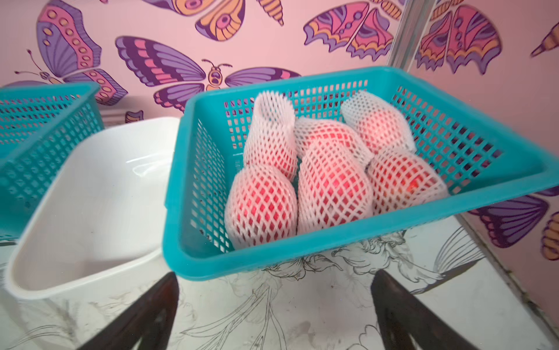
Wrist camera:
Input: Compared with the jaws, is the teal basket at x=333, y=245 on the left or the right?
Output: It's right for the teal basket at x=333, y=245.
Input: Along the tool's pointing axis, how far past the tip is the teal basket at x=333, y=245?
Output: It's 1.5 inches.
